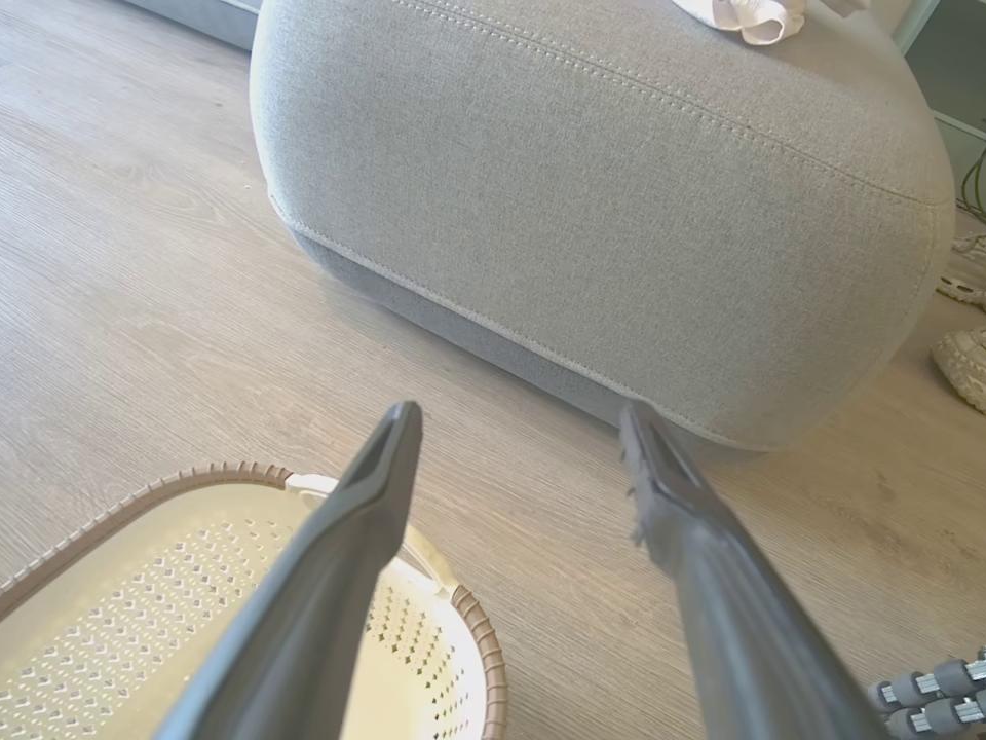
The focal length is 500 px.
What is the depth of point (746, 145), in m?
0.30
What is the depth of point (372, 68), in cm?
36.0
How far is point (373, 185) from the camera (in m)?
0.41
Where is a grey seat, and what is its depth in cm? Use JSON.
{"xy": [602, 206], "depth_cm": 34.6}
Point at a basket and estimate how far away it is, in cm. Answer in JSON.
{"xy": [87, 618], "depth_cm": 26.0}
